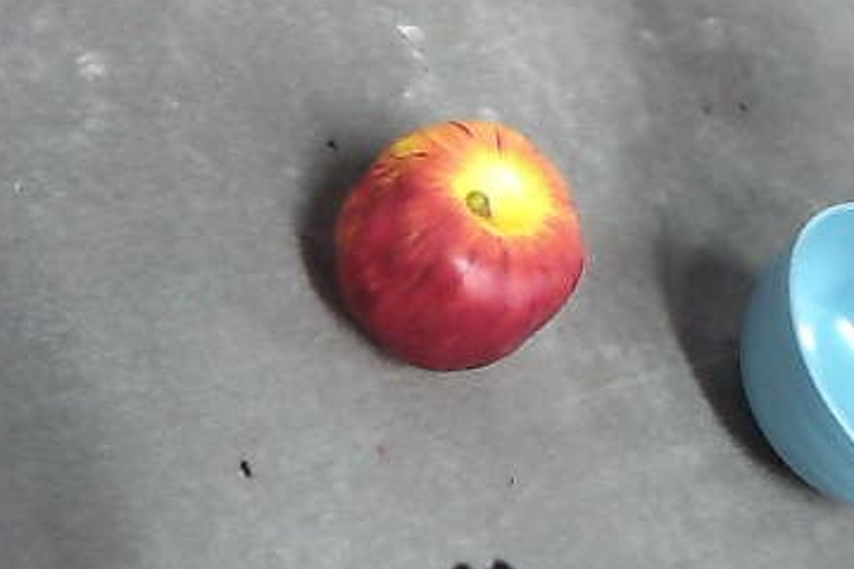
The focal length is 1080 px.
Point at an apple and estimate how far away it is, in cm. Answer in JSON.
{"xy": [457, 236], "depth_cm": 30.9}
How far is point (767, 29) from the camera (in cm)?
54.8
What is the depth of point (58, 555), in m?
0.28
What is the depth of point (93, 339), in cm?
30.8
